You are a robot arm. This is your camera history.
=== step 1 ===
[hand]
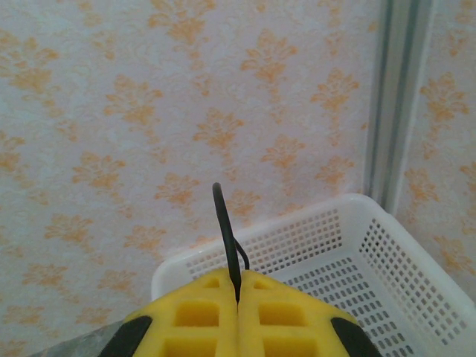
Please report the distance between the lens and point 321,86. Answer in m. That's 0.329 m.
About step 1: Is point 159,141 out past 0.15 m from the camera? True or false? true
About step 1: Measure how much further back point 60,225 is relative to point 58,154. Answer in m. 0.053 m more distance.
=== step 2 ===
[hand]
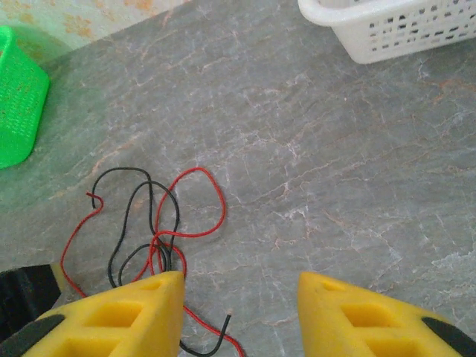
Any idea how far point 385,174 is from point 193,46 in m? About 0.324 m apart.
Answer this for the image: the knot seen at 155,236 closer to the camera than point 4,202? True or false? true
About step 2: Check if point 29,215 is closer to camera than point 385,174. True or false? false
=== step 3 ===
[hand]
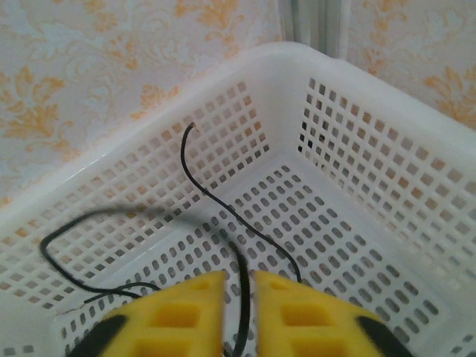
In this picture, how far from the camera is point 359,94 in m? Estimated at 0.190 m.
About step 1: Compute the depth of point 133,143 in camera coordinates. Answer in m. Point 133,143 sits about 0.312 m away.
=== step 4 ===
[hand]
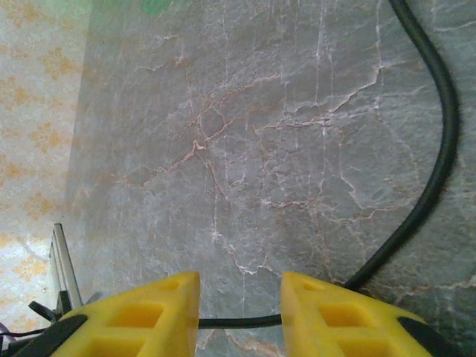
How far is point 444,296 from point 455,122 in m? It's about 0.041 m.
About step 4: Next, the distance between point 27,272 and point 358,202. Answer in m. approx 0.740 m
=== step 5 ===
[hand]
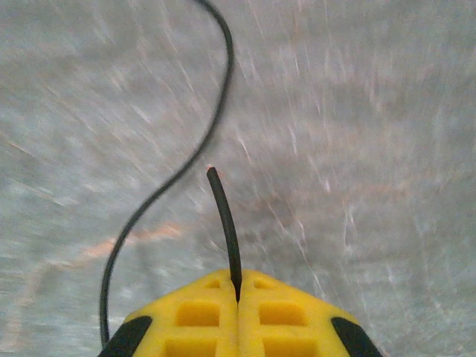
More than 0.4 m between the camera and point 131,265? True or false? false
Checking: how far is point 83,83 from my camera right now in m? 0.152 m.
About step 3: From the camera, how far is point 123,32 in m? Looks like 0.176 m.
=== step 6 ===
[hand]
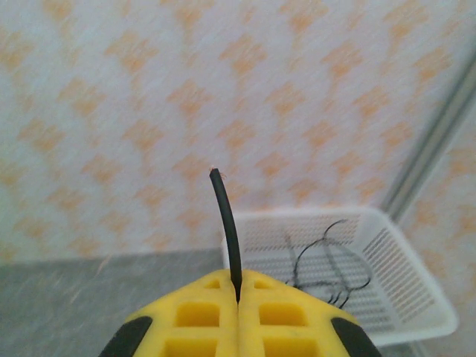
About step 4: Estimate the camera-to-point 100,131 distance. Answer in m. Around 0.350 m.
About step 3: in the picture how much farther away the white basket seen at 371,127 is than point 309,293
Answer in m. The white basket seen at 371,127 is 0.118 m farther back.
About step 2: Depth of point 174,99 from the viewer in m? Its depth is about 0.408 m.
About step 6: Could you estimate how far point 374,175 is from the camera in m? I'd estimate 0.568 m.
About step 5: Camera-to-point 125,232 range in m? I'd estimate 0.145 m.
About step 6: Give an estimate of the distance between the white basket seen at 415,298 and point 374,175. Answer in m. roughly 0.230 m
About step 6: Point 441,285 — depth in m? The camera is 0.519 m from point 441,285.
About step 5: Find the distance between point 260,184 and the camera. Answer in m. It's roughly 0.143 m from the lens.
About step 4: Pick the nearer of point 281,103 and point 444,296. Pretty sure it's point 444,296.
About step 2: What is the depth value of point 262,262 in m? Close to 0.281 m.
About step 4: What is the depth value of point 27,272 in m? I'd estimate 0.609 m.
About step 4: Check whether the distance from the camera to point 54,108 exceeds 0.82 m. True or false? false
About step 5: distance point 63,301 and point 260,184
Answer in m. approx 0.115 m
